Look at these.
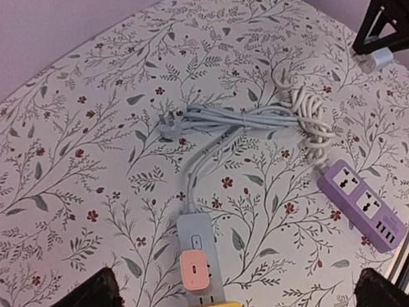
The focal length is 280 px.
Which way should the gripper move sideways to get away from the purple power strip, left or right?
Left
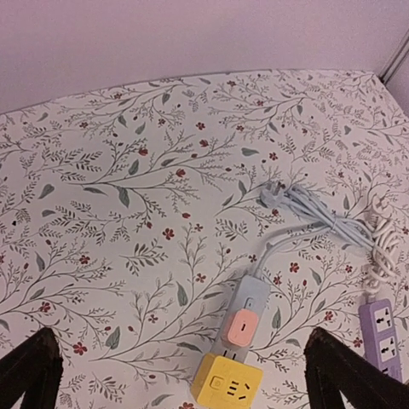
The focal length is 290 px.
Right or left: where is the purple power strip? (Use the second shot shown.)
Right
